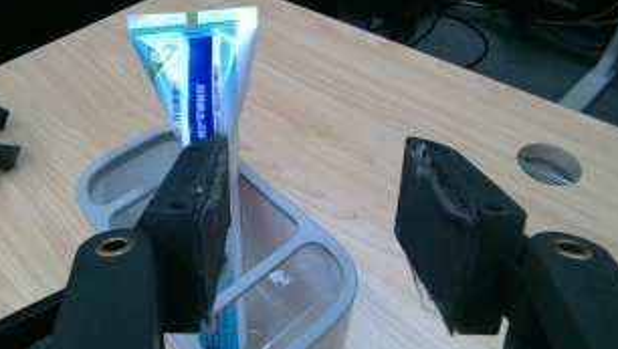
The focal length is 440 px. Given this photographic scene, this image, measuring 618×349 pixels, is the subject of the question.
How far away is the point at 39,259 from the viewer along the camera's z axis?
1.049 ft

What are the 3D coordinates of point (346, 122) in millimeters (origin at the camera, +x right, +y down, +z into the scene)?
(35, -50, 421)

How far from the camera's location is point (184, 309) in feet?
0.259

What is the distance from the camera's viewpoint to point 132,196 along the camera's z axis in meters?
0.214

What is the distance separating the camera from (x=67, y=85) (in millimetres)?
468

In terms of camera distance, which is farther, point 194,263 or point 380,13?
point 380,13

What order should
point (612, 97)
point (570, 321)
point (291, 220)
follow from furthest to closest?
point (612, 97), point (291, 220), point (570, 321)

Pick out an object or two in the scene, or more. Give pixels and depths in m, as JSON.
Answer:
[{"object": "tube", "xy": [196, 67], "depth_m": 0.183}]

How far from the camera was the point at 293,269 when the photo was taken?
0.654 feet

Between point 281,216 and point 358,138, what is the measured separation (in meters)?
0.210

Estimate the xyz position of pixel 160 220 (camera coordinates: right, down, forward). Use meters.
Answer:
(-0.025, 0.008, 0.074)

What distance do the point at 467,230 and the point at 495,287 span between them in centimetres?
1.2

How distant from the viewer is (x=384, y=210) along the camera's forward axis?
0.350 metres

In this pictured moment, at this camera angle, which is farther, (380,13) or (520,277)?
(380,13)

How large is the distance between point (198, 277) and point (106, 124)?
0.398 m

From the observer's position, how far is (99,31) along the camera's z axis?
550mm

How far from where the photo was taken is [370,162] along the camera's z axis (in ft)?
1.264

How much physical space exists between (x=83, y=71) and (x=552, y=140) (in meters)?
0.492
